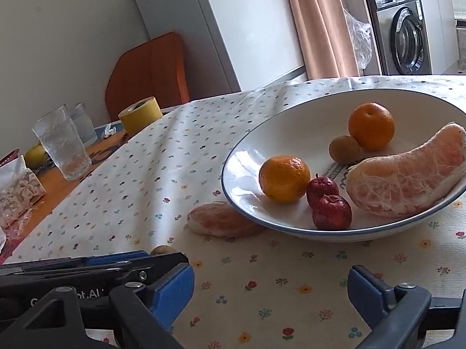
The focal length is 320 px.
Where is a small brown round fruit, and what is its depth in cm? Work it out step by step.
Position in the image: (345, 151)
Opposite edges: (328, 150), (360, 150)
Size in the image = 360 − 328 = 32 px
Physical size ≈ 2.8 cm
Depth = focal length × physical size ÷ size in the image = 320 × 2.8 ÷ 32 = 28.0 cm
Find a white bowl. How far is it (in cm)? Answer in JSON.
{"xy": [302, 131], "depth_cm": 31.5}
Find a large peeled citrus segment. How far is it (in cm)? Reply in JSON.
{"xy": [398, 186], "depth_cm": 19.6}
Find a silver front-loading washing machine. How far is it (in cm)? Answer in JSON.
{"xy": [395, 11], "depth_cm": 146.8}
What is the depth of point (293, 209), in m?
0.245
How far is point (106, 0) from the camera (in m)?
1.082
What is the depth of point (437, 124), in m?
0.248
